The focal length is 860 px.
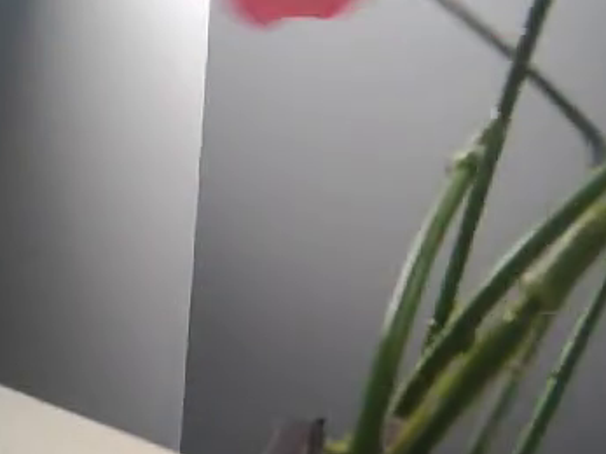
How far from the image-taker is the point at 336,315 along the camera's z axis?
0.974 m

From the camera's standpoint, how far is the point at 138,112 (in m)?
1.328

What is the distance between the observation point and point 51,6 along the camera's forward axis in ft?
4.797

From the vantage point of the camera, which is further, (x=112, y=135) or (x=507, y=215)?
(x=112, y=135)

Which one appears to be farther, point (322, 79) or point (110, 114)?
point (110, 114)

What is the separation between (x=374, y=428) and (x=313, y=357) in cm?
89.7

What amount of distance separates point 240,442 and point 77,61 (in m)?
0.703

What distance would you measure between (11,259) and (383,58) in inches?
36.59

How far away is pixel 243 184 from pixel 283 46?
0.167 metres

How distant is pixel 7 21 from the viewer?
1.541m

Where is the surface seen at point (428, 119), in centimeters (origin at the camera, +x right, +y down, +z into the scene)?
(13.1, -11.2, 89.3)

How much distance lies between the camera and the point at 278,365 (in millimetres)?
1023

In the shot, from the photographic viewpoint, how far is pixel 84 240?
4.692 feet

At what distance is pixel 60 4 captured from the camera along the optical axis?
1.444 metres

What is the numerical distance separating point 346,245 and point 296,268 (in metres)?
0.073

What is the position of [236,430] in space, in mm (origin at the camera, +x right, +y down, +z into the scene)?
(-82, 252, 1066)

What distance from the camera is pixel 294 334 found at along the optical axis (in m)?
1.006

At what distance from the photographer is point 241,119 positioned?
101.3cm

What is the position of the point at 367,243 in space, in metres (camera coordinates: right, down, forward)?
(0.071, 0.018, 0.944)

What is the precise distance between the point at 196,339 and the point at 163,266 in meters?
0.241

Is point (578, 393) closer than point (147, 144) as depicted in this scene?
Yes
